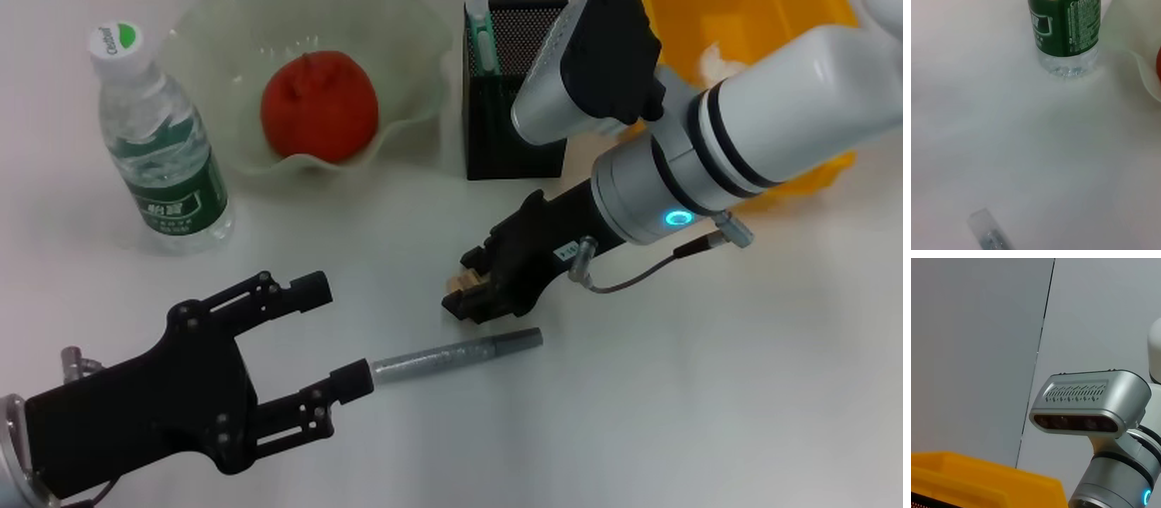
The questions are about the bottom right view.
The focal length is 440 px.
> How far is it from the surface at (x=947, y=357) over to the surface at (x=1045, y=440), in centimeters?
About 33.7 cm, straight-line.
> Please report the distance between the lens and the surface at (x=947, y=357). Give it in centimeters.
Approximately 70.4 cm.
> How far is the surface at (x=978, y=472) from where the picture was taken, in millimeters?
606 mm or so.
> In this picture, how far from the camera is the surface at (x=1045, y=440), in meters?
Approximately 0.952 m.
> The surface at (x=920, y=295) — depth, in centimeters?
It's 63.6 cm away.
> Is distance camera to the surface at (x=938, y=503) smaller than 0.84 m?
yes
